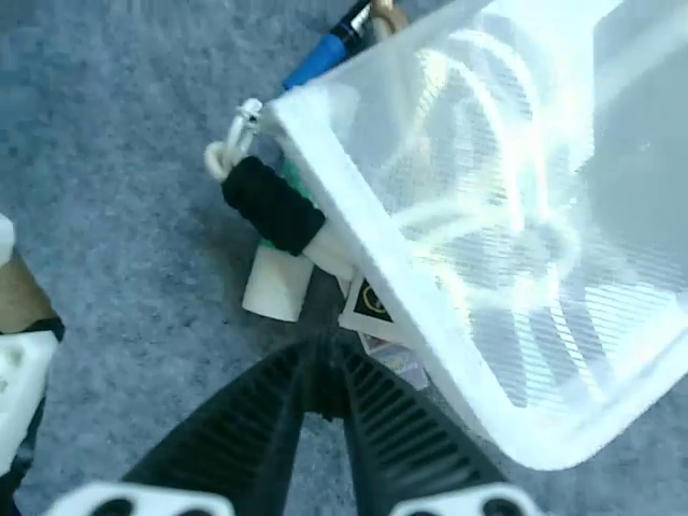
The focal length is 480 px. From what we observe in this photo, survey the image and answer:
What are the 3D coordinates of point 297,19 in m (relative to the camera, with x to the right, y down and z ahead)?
(-0.022, -0.090, 0.183)

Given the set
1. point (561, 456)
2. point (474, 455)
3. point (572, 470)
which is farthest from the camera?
point (572, 470)

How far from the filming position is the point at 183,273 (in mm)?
174

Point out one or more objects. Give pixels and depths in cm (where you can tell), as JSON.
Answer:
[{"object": "white tube", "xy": [277, 282], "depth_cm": 16.0}, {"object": "pouch", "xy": [505, 204]}, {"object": "small labelled block", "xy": [371, 306], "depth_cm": 15.8}]

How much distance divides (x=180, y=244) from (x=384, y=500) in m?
0.13

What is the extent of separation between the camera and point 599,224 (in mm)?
172

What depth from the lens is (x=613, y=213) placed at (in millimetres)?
173

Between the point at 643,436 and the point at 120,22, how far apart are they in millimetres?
242

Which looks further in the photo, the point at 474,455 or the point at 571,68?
the point at 571,68

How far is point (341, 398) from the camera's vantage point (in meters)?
0.11

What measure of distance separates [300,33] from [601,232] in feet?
0.43

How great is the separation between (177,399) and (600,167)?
0.17m

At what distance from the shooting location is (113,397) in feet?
0.56

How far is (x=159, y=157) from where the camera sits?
0.583ft

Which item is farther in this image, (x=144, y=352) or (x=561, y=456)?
(x=144, y=352)

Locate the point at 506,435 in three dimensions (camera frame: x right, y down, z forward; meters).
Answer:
(0.038, 0.045, 0.122)

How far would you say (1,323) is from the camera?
158 mm

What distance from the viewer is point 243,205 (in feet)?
0.50
